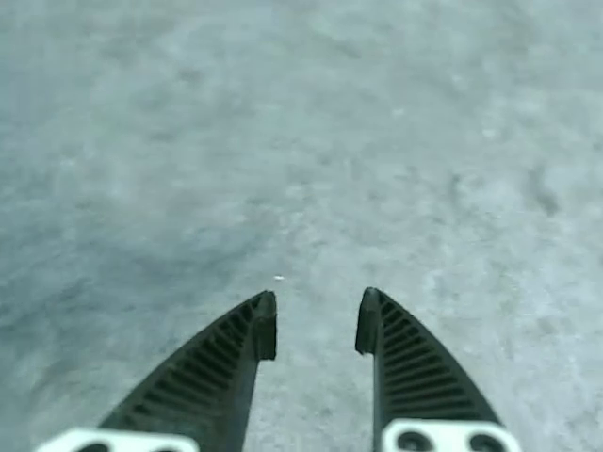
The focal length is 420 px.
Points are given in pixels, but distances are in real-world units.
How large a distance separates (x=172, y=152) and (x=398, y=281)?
0.106 m

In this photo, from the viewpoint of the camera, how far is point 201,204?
0.560 feet

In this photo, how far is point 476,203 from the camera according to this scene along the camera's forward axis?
18.3cm

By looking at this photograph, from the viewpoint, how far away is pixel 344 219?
17.7 cm

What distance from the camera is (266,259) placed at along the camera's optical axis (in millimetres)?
174

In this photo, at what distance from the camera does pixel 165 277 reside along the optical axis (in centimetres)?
17.1

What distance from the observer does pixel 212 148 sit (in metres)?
0.170

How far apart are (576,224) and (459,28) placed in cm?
9.9

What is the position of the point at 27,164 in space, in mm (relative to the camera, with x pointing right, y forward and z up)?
(-110, 164, 24)

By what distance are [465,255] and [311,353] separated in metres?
0.078

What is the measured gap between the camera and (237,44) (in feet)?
0.564

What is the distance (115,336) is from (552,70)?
214mm

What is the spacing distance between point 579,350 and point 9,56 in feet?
0.874

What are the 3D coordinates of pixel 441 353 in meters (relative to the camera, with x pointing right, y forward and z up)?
(0.030, 0.099, -0.029)

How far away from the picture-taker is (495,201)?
0.183 m

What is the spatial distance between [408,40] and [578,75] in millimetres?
77

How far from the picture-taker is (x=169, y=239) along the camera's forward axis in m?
0.170

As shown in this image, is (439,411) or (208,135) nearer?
(439,411)

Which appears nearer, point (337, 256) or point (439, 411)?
point (439, 411)

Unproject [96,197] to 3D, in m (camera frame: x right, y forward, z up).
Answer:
(-0.084, 0.166, 0.012)
